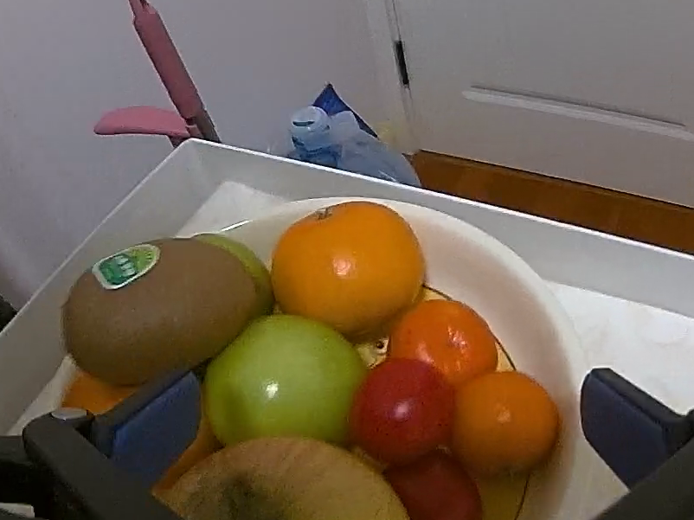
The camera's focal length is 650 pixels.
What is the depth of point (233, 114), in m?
1.038
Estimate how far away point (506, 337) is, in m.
0.238
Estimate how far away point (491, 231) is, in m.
0.259
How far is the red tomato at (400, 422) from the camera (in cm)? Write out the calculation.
True size ≈ 3.2 cm
Opposite edges: (395, 463), (409, 360)
Apparent size = √((409 − 395)² + (463 − 360)²) = 104 px
Depth = focal length × true size ÷ apparent size = 650 × 3.2 ÷ 104 = 20.0 cm
